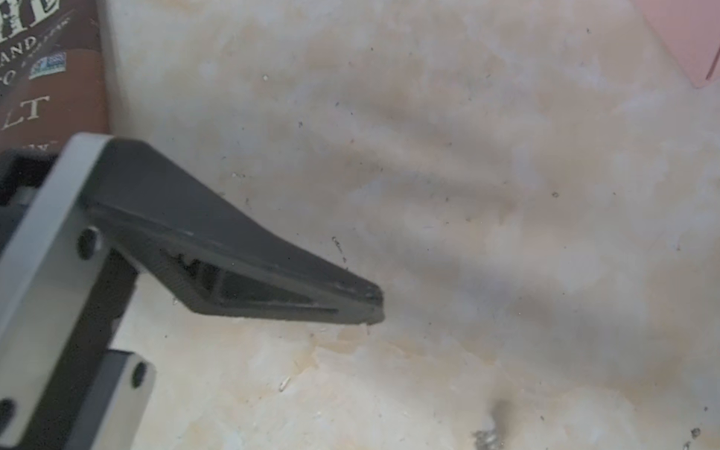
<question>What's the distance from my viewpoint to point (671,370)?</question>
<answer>~201 millimetres</answer>
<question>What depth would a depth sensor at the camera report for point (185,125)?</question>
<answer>~346 millimetres</answer>
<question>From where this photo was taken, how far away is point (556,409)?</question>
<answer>~217 millimetres</answer>
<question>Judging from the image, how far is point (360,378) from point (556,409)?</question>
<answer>~96 millimetres</answer>
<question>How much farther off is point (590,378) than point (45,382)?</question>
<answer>~91 millimetres</answer>
